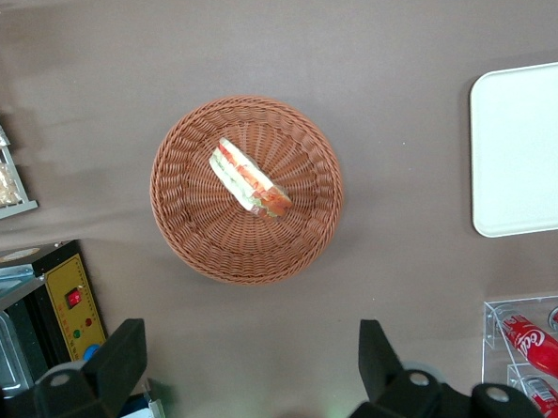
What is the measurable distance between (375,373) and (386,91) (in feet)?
1.707

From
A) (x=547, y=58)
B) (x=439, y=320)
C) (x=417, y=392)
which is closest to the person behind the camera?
(x=417, y=392)

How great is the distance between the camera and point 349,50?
55.2cm

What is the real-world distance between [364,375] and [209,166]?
49.3 cm

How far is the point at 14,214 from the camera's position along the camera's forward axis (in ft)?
2.070

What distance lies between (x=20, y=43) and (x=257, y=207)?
0.461 metres

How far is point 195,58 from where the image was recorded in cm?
56.2

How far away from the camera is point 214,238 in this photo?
614 mm

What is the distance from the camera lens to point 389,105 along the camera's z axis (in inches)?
22.39

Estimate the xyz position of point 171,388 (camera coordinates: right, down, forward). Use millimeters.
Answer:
(-208, 347, 702)

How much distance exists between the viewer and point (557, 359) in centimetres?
50.7

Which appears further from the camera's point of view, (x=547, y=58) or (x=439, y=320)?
(x=439, y=320)

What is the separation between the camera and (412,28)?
0.542 m

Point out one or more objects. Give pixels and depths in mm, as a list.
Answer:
- reddish-brown wicker basket (171, 213): 585 mm
- sandwich (249, 178): 495 mm
- red button (73, 302): 593 mm
- cream tray (534, 147): 574 mm

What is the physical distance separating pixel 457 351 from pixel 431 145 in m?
0.384

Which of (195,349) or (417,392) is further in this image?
(195,349)

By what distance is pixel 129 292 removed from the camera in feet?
2.159

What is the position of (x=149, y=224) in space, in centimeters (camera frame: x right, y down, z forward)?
(-22.2, 2.7, 62.7)
